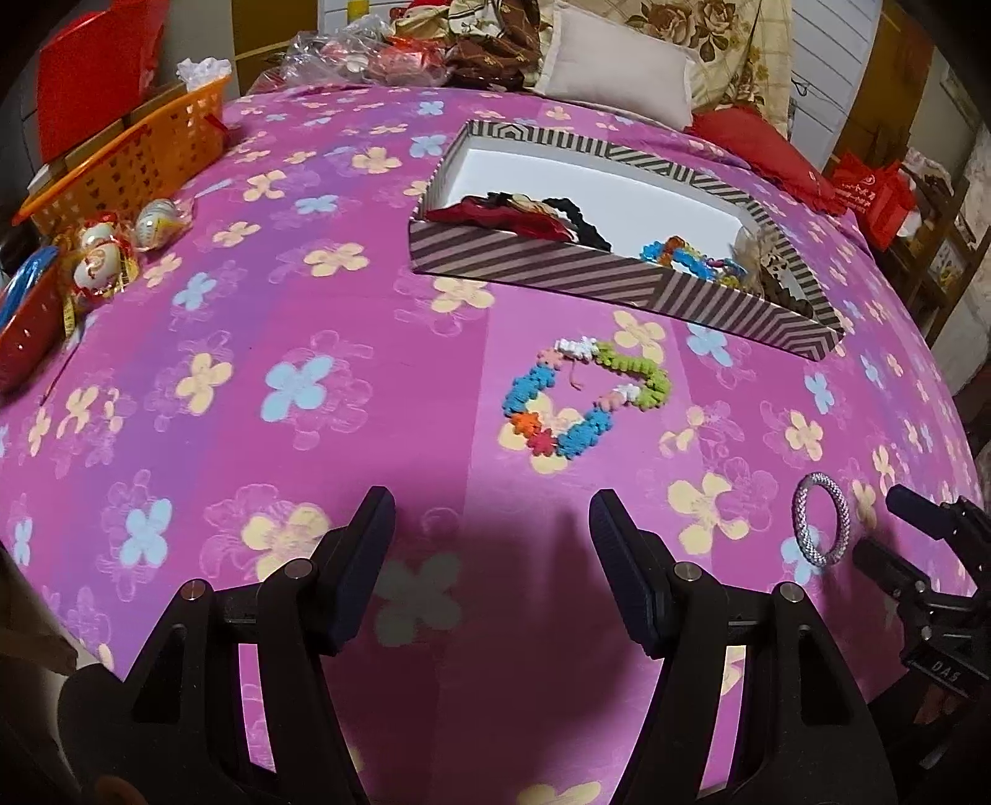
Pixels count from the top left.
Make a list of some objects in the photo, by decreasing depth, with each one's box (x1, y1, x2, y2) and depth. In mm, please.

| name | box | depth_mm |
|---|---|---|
| black hair tie | [543, 198, 612, 252] | 243 |
| striped cardboard box | [409, 120, 845, 360] | 201 |
| colorful beaded necklace | [502, 336, 671, 459] | 185 |

